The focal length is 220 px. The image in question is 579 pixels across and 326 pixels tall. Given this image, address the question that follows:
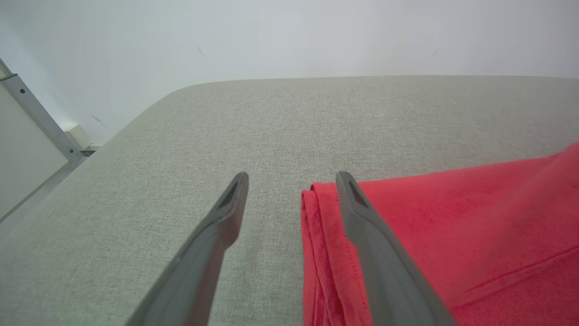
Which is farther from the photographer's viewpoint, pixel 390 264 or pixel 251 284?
pixel 251 284

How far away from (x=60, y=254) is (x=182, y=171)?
0.396 feet

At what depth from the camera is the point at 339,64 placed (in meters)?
0.563

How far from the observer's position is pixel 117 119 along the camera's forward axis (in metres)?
0.738

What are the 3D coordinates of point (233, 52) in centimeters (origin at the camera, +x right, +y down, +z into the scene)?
(-14.8, -31.8, 56.9)

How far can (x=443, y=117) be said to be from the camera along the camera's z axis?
250mm

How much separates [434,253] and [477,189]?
0.219ft

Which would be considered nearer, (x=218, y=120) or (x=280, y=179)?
(x=280, y=179)

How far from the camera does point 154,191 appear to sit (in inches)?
8.32

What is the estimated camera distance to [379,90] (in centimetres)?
32.6

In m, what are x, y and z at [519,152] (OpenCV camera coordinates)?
(0.224, -0.020, 0.200)

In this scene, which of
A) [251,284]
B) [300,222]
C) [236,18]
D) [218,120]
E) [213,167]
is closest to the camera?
[251,284]

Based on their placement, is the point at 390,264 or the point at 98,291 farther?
the point at 98,291

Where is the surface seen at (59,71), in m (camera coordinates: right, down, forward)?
(-0.728, -0.324, 0.646)

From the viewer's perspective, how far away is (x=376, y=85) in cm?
34.3

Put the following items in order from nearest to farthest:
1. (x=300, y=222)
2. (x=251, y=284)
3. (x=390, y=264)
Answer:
(x=390, y=264)
(x=251, y=284)
(x=300, y=222)

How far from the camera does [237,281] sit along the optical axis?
148 mm

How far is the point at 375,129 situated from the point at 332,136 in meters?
0.050

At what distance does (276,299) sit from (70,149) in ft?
3.175

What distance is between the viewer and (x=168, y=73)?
2.032ft

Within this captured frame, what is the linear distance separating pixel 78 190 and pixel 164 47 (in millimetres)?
507

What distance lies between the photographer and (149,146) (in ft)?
0.893

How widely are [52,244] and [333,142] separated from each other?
28.0 centimetres
